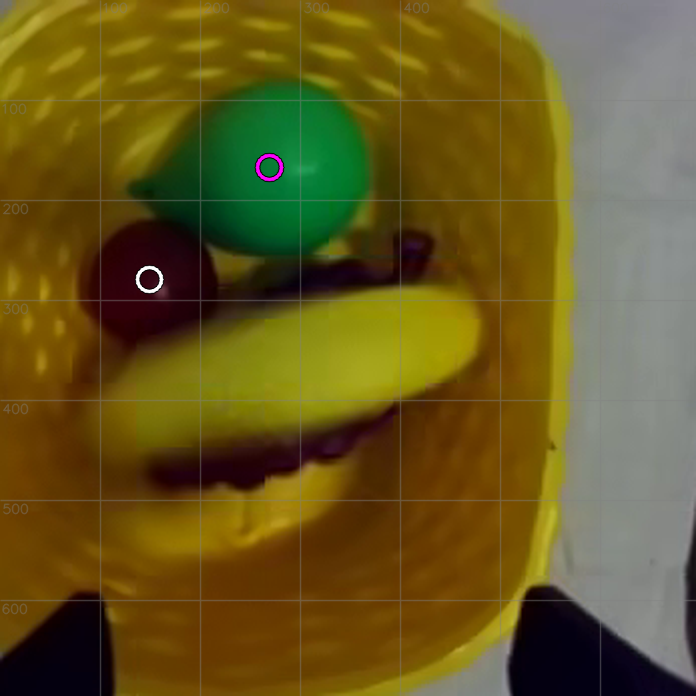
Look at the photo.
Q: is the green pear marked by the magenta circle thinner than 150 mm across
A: yes
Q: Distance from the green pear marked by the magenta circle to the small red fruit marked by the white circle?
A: 60 mm
